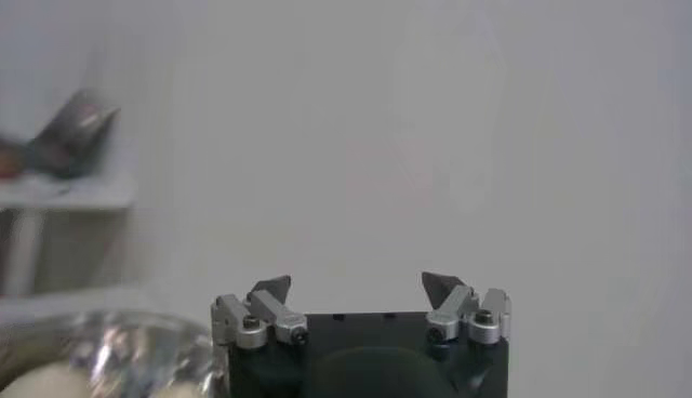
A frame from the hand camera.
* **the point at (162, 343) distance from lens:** 45cm
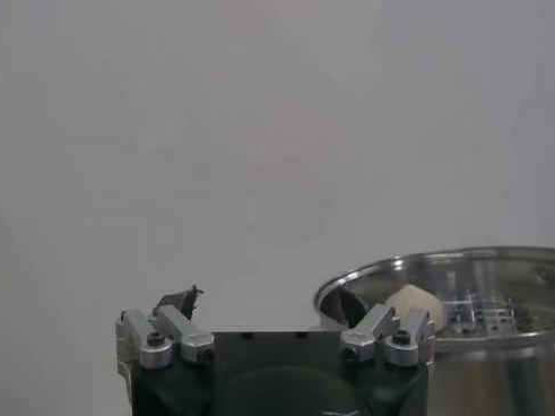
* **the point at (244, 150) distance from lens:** 68cm
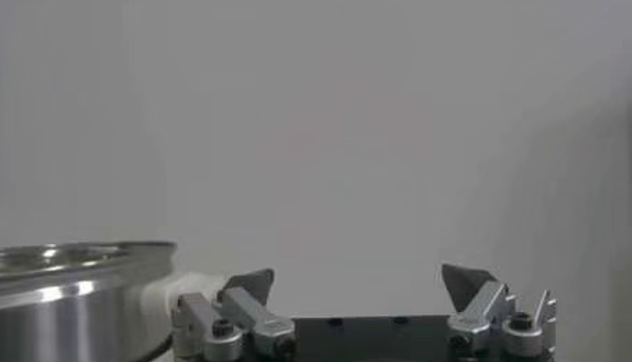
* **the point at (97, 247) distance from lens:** 50cm
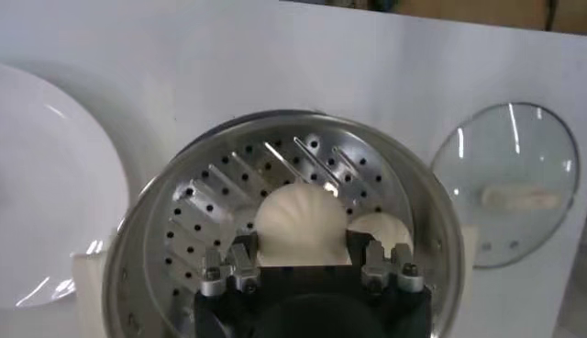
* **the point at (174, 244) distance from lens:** 30cm
